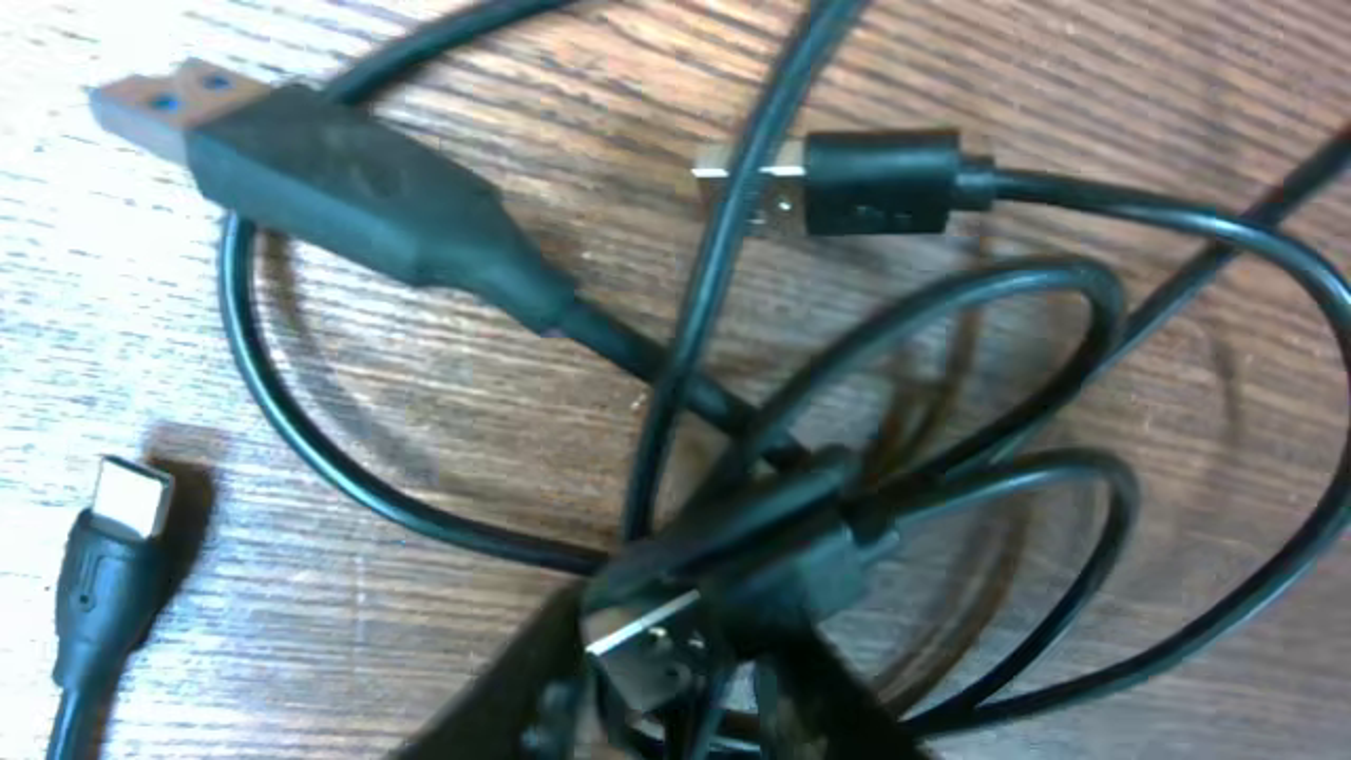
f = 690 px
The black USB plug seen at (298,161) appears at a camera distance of 2.7 in.
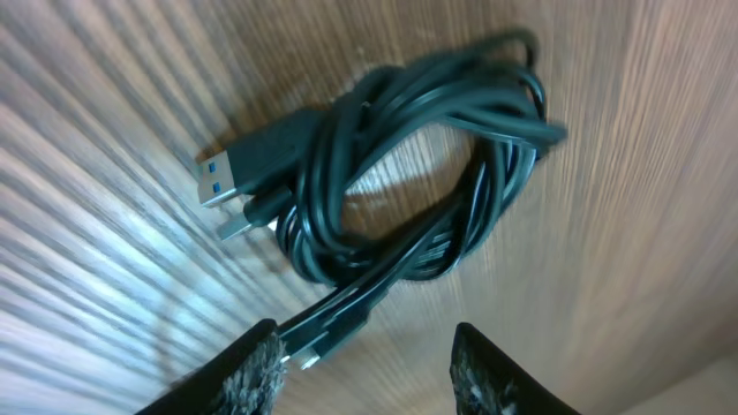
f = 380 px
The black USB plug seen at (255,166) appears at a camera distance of 3.9 in.
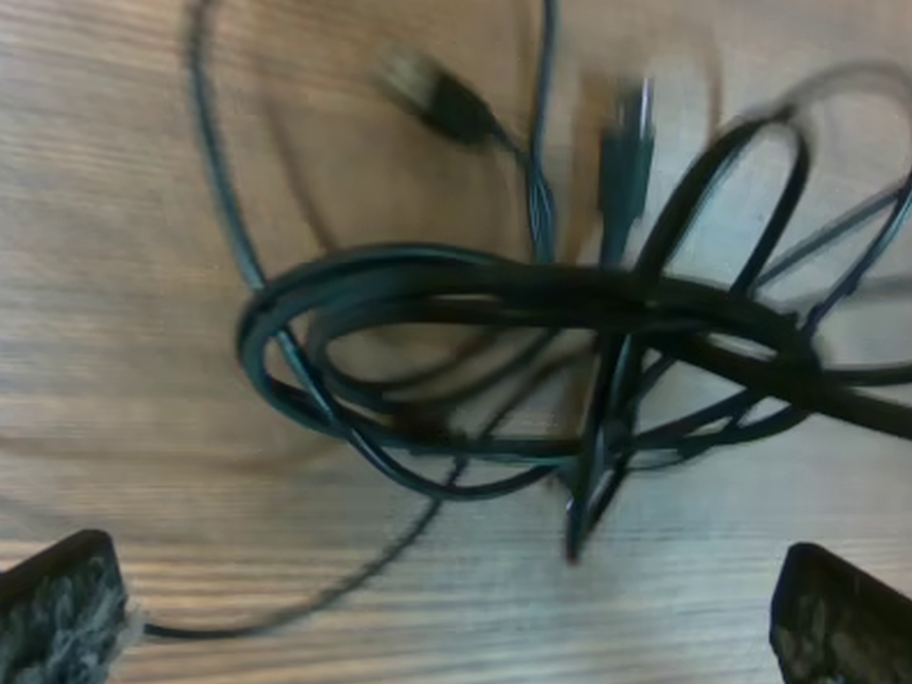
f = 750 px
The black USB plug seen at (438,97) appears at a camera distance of 7.7 in.
